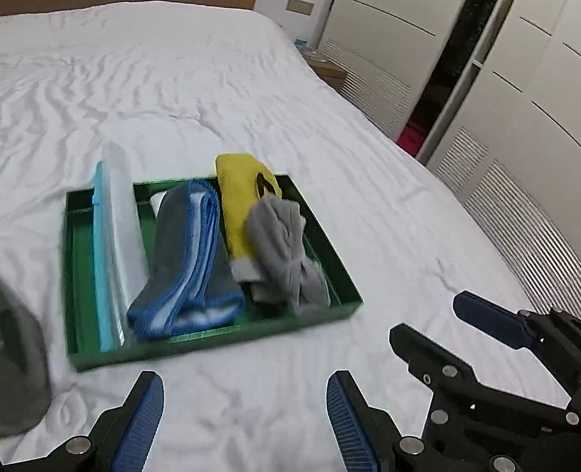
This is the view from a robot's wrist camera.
1. Which has the larger depth value, the point at x=178, y=381 or the point at x=242, y=5?
The point at x=242, y=5
2. Tell me how far into the scene the point at x=396, y=40 sits, measured from the camera.
~52.8 inches
3. Measure the straight-line distance from the point at x=396, y=40 to the point at x=435, y=234.
~49.6 inches
4. What depth would a depth sensor at the camera report for the point at x=435, y=234?
~20.3 inches
5. Which sits closer to the camera, the point at x=225, y=115 or the point at x=450, y=46, in this frame?
The point at x=225, y=115
